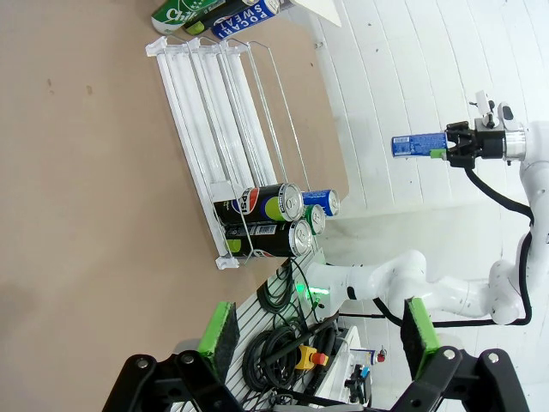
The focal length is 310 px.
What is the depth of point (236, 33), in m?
0.546
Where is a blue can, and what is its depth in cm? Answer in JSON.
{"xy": [243, 23], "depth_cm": 50.4}
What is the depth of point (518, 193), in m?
1.514
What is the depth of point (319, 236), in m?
2.294
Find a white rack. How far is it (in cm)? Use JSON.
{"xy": [214, 112], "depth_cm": 51.8}
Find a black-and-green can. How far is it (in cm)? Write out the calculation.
Pixel: (277, 202)
Endpoints: (257, 187), (259, 222)
Size in pixels = sqrt((259 - 257)^2 + (222 - 187)^2) = 35 px
Actual size: about 5.1 cm
Depth = focal length * actual size / size in pixels = 310 * 5.1 / 35 = 45.2 cm
